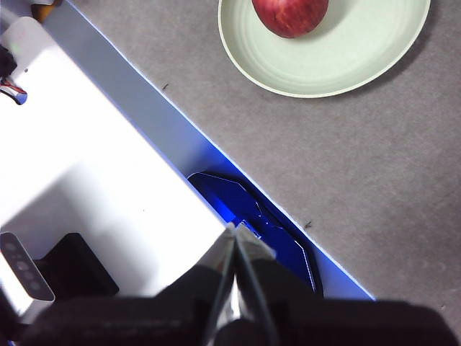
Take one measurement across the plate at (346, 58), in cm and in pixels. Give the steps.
Actual size ≈ 17.4 cm
Opposite edges: (225, 49), (408, 49)
Size in pixels = 408 − 225 = 183 px
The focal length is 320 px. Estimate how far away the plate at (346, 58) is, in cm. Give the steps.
Depth = focal length × actual size ÷ size in pixels = 320 × 17.4 ÷ 183 = 30.4 cm
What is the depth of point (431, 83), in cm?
30.2
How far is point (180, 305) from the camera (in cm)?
5.7
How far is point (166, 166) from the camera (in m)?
0.356
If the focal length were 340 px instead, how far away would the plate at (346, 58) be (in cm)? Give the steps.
Depth = focal length × actual size ÷ size in pixels = 340 × 17.4 ÷ 183 = 32.3 cm
